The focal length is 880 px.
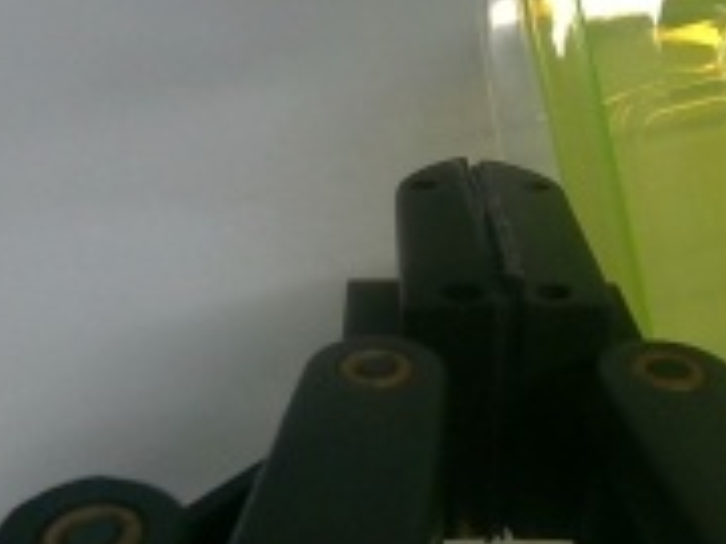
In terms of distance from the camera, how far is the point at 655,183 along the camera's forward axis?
0.152m

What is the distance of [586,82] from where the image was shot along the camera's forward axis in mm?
151

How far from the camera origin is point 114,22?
5.61 inches

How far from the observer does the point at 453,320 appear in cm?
8.7

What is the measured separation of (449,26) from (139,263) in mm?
66

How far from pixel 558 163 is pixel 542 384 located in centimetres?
7.3

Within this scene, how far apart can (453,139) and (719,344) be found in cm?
6.1

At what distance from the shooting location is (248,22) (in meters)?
0.145

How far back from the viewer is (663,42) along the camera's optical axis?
152 millimetres

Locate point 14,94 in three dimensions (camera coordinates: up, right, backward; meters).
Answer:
(0.028, -0.055, -0.141)

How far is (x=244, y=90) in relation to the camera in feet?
0.475

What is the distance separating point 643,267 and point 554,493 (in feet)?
0.243

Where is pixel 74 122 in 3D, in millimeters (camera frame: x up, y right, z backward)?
(24, -46, -142)

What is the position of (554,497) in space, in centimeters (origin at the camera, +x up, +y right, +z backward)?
(-2.3, 2.0, -8.8)

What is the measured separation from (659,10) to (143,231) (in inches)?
3.83

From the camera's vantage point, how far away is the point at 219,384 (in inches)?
5.67

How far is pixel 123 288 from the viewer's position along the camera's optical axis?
0.143 meters

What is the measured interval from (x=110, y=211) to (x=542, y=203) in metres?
0.071
